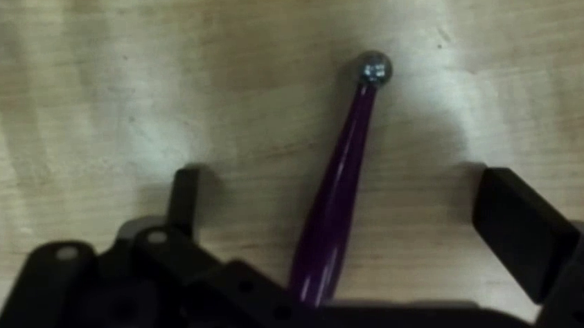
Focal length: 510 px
the depth at the point at column 204, row 170? 16.7 cm.
Along the optical axis, what's the offset from the point at column 174, row 219 to the point at column 495, row 16? 4.1 cm.
Distance between the bench seen at column 82, row 62 and the point at column 496, row 55 please 13.4 cm.
How far back from the lens is the bench seen at column 82, row 62? 16.0 cm.
